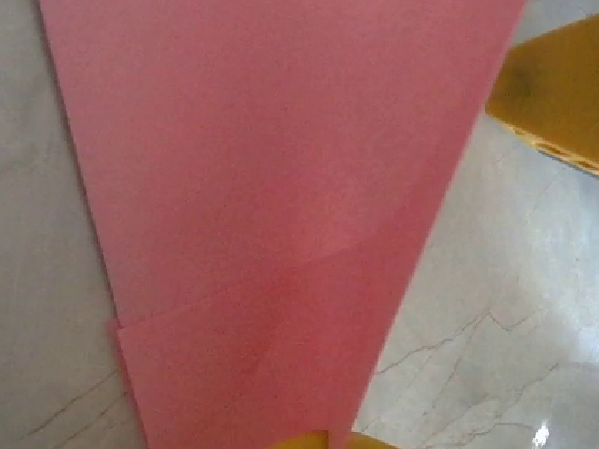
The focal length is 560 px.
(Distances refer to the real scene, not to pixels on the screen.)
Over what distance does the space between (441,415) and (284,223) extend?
0.079m

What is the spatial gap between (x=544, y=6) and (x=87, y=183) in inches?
7.39

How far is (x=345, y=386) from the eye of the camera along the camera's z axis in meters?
0.124

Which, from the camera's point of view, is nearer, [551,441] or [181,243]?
[181,243]

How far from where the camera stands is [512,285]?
18.4 centimetres

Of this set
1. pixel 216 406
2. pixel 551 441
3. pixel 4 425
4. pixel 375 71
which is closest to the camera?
pixel 4 425

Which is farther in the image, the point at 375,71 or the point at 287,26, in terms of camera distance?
the point at 375,71

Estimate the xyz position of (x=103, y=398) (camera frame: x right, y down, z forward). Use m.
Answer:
(-0.030, 0.027, 0.085)

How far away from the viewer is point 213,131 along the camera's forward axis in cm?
10.1

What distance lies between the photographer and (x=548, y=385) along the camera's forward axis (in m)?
0.204

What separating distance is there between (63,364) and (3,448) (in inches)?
0.51

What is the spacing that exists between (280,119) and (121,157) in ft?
0.115

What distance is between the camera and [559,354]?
0.212 metres

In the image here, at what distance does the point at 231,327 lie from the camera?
10.2 centimetres

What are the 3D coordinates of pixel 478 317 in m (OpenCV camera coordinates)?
(0.055, 0.028, 0.167)

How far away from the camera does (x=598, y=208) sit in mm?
246

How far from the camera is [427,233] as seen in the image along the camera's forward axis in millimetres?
149

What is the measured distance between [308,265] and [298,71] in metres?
0.040

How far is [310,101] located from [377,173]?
1.04 inches

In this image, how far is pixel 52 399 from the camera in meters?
0.080

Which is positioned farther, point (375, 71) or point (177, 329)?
point (375, 71)

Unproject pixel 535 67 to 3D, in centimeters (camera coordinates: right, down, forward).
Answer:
(6.2, -4.1, 14.5)

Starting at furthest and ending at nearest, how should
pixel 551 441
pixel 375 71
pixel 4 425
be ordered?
pixel 551 441 → pixel 375 71 → pixel 4 425
